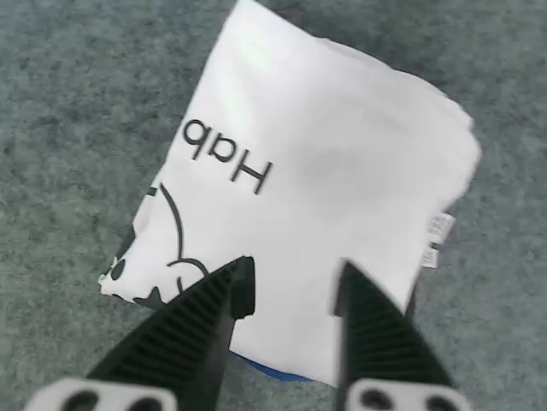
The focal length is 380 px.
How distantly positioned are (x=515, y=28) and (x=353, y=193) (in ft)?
0.700

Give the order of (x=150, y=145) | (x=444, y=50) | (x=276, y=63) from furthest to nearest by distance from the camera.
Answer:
(x=444, y=50)
(x=150, y=145)
(x=276, y=63)

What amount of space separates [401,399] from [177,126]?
231 millimetres

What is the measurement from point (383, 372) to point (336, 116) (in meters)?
0.157

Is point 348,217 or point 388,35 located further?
point 388,35

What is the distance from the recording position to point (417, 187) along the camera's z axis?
217 mm

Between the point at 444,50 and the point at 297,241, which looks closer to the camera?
the point at 297,241

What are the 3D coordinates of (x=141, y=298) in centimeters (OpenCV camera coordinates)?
(-7.4, 4.8, 20.3)

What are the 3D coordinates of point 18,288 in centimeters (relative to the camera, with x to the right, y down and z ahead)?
(-17.4, 5.5, 25.4)

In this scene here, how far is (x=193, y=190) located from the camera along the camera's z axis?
21.0cm

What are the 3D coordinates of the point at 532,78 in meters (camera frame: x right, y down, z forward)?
(0.200, -0.102, 0.308)

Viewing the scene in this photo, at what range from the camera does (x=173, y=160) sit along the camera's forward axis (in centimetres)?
21.0

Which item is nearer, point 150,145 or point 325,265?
point 325,265

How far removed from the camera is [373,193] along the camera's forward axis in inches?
8.57

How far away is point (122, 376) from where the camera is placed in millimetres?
78

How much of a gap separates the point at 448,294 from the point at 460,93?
157mm

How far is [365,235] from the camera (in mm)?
218

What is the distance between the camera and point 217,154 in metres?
0.211

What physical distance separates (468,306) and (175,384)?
291 mm

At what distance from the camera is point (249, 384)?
0.937 feet

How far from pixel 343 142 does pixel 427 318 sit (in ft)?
0.572

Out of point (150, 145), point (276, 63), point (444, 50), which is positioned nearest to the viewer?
point (276, 63)

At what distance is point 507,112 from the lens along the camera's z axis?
1.002 ft
